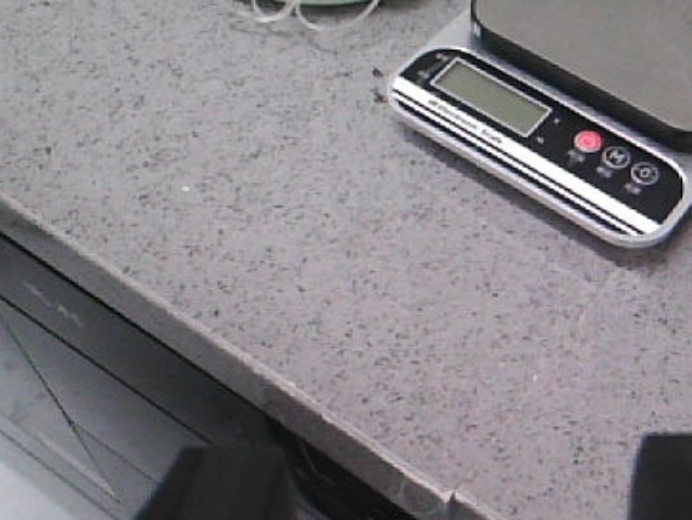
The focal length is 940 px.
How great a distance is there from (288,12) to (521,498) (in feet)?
0.92

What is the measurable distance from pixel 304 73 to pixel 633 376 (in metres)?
0.22

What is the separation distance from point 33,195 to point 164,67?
92 millimetres

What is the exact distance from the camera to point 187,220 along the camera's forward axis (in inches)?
16.38

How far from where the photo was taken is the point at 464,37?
1.464 feet

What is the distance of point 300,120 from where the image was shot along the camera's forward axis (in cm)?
44.8

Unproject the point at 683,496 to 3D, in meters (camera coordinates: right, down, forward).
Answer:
(0.036, 0.025, 0.097)

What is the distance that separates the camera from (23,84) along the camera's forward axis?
18.36 inches

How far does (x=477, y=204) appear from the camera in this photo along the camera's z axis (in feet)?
1.36

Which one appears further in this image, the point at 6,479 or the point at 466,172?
the point at 6,479

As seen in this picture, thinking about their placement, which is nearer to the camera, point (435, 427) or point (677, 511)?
point (677, 511)

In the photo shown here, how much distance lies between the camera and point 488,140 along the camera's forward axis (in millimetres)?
410

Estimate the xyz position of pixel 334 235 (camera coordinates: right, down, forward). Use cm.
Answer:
(-0.5, -1.1, 40.8)

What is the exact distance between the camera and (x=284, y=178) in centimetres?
42.8

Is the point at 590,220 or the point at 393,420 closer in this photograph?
the point at 393,420

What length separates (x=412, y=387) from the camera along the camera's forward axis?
0.36 meters

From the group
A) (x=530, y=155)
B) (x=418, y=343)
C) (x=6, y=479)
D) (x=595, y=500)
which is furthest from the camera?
(x=6, y=479)

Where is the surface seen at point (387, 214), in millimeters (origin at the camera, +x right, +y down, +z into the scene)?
(19, -20, 414)

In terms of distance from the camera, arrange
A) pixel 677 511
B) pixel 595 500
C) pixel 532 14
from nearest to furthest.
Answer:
pixel 677 511
pixel 595 500
pixel 532 14

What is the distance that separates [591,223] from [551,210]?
1.24 inches

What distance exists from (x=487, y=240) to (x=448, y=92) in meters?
0.07

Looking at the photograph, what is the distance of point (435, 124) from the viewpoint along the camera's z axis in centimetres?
41.8

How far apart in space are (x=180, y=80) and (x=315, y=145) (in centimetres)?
7.8
